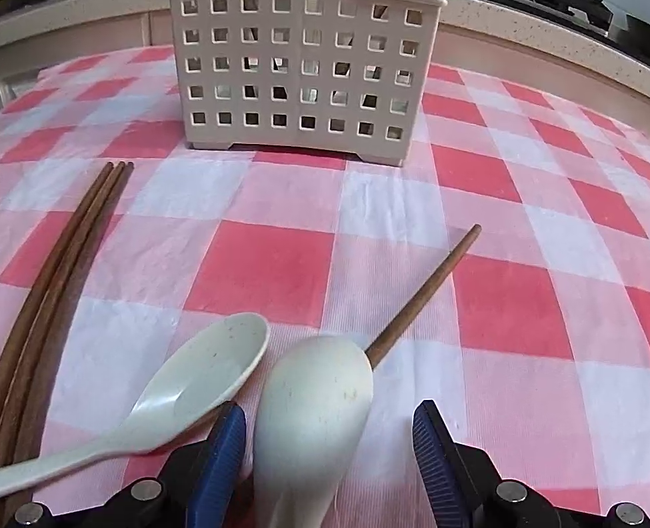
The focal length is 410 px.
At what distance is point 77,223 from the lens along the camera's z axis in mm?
193

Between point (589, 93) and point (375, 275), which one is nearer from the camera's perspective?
point (375, 275)

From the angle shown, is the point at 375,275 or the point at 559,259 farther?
the point at 559,259

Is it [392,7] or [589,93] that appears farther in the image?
[589,93]

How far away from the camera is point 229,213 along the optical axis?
20.6 centimetres

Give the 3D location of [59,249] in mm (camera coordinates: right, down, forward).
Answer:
(-134, -11, 177)

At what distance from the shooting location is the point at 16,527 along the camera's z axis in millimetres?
51

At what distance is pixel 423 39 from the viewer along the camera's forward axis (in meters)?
0.190

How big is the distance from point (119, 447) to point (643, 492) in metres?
0.201

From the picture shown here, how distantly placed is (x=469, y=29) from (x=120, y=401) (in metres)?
0.499

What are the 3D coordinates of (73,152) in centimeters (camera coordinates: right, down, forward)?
(-18.4, -8.8, 25.6)

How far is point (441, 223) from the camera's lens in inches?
8.35

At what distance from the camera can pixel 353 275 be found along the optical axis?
0.179 m

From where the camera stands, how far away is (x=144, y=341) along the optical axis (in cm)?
14.8

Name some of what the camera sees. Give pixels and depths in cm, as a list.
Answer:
- perforated basket (299, 45): 20.1 cm
- white spoon (310, 425): 11.0 cm

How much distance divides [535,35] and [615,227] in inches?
11.76

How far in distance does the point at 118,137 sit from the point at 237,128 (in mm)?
103

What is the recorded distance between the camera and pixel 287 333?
6.13 inches
